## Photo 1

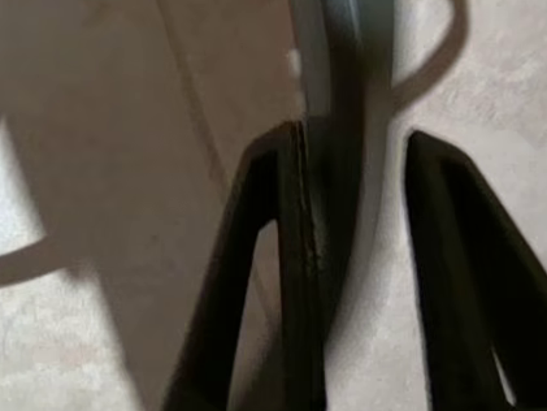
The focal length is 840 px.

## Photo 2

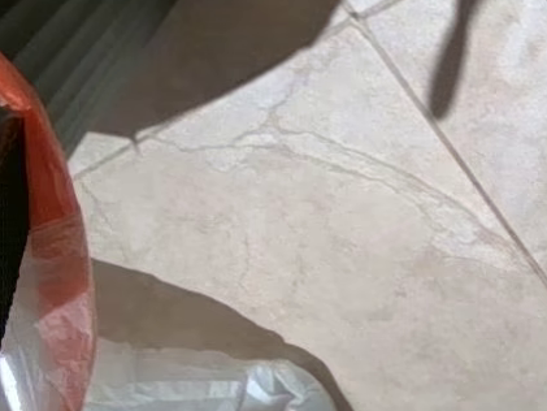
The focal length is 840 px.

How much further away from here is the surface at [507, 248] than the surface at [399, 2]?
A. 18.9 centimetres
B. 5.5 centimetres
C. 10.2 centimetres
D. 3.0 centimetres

B.

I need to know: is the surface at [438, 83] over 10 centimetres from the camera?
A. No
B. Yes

B.

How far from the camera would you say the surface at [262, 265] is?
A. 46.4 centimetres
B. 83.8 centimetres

A.

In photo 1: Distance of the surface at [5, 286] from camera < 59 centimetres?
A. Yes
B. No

A.

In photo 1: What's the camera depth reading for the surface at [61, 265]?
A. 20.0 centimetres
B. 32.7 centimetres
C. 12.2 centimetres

B.

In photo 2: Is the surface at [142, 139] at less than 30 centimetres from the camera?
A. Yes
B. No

B.

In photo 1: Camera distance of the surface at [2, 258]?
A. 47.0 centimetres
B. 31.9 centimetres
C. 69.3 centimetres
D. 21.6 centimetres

B.

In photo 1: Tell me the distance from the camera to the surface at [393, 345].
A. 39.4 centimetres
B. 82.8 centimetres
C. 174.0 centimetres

A.

